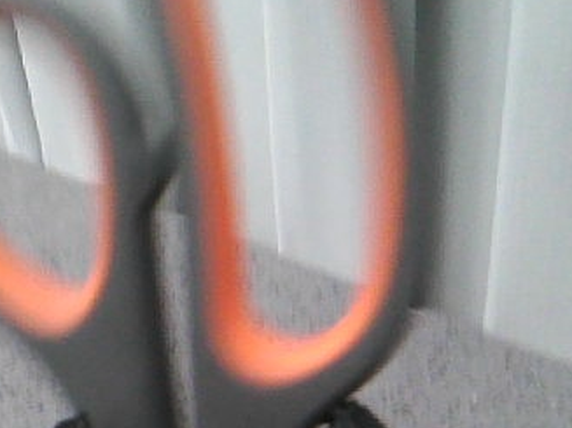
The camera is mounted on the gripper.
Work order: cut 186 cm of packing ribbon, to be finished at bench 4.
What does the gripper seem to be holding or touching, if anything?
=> Apparently a pair of scissors
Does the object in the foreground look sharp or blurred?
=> Blurred
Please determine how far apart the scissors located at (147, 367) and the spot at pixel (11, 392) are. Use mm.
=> ~286 mm.
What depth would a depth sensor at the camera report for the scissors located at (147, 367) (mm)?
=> ~105 mm.
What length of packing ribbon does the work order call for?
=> 186 cm
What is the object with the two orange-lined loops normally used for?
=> It is used for cutting things such as paper or fabric.
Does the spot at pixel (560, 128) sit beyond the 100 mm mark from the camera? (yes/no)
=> Yes.
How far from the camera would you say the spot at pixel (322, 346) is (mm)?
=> ~108 mm.
